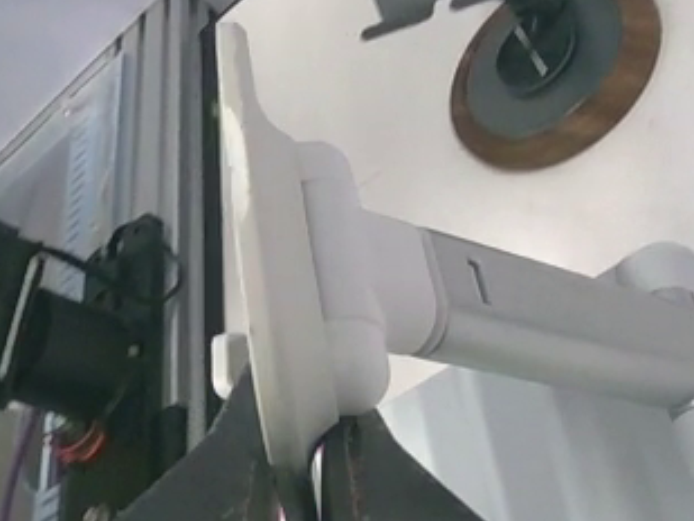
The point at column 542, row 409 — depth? 19.3 centimetres
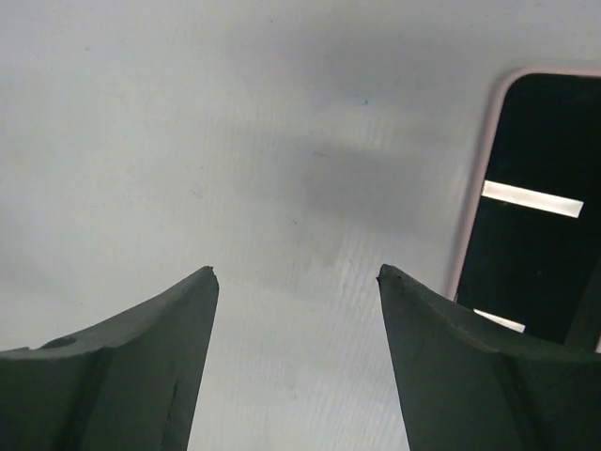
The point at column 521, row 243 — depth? 18.7 centimetres
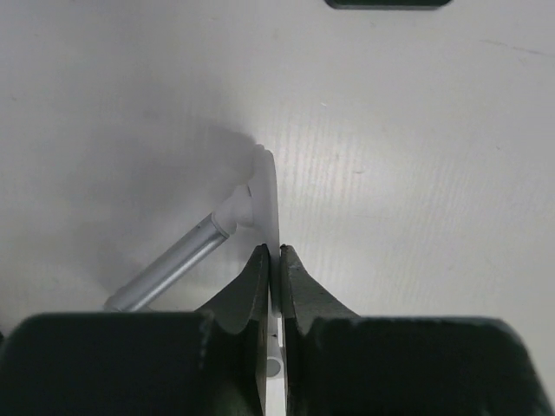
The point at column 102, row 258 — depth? 18.5 centimetres
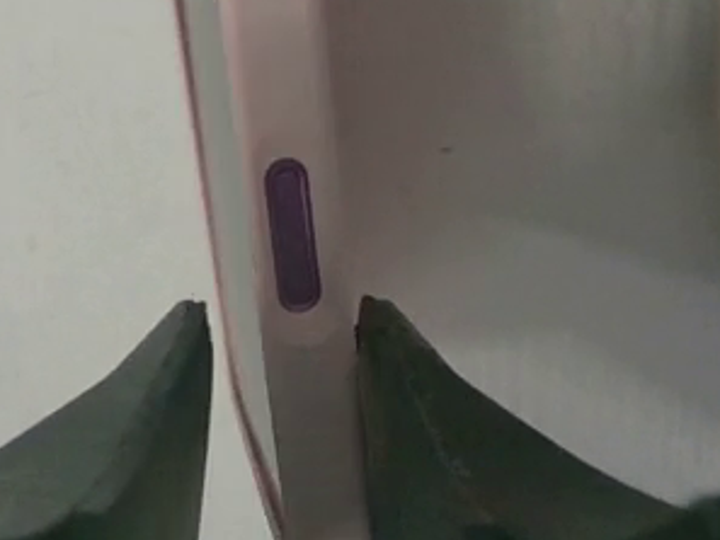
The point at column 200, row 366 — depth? 12.1 centimetres
